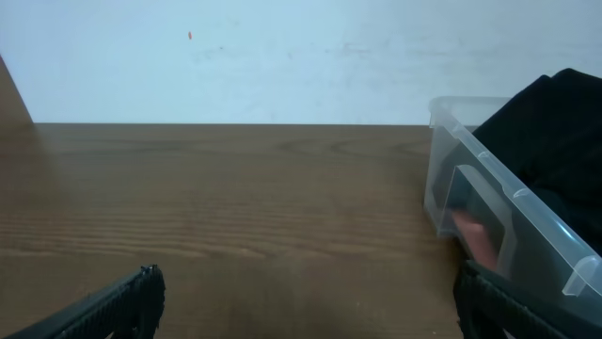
1. How far off is the container @ (x=489, y=188) from whoever took this picture? (in centimetres)
Depth: 23.0cm.
2. How distant is the container @ (x=489, y=188) from the spot at (x=293, y=207)? (in centimetres)
Just about 22.5cm.
3. Looking at this photo, is the spot at (x=55, y=222) or the spot at (x=388, y=21) farther from where the picture was taken?
The spot at (x=388, y=21).
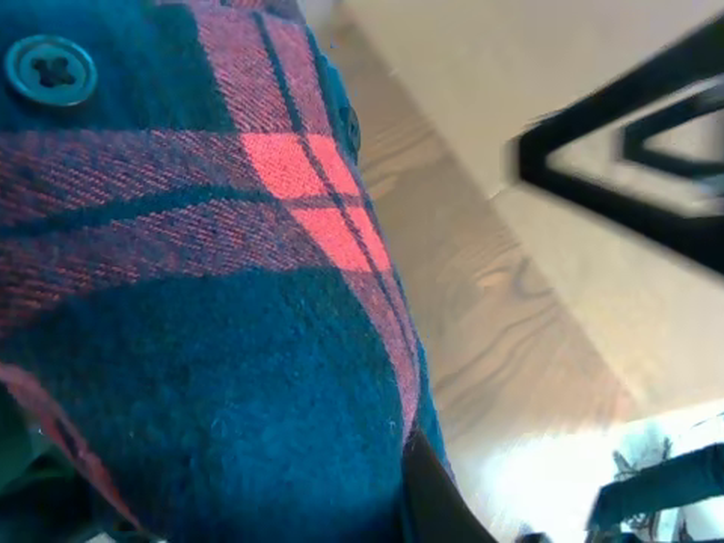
4. How far off is the spot at (x=546, y=361) from whoever took this picture? (in centimetres)
Depth: 67.5cm.
5. How distant is the spot at (x=445, y=267) from the spot at (x=420, y=163)? (in centimetres)
Just about 17.1cm.
6. Looking at this photo, is the spot at (x=420, y=163) or the spot at (x=533, y=462) farther from where the picture was taken?
The spot at (x=420, y=163).
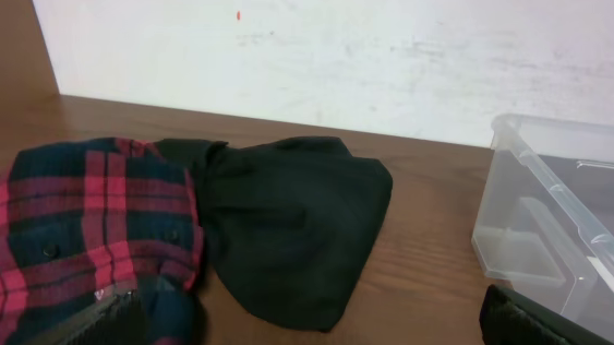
7. How far off is the spot at (x=593, y=151) from whoever took this picture? (in centimetres)
Depth: 33.6cm.
8. How distant is the spot at (x=458, y=227) from the white wall @ (x=335, y=48)? (in centimetres)
Just about 32.1cm.
9. Looking at this photo, is the spot at (x=396, y=228) or the white wall @ (x=335, y=48) farther from where the picture was taken?
The white wall @ (x=335, y=48).
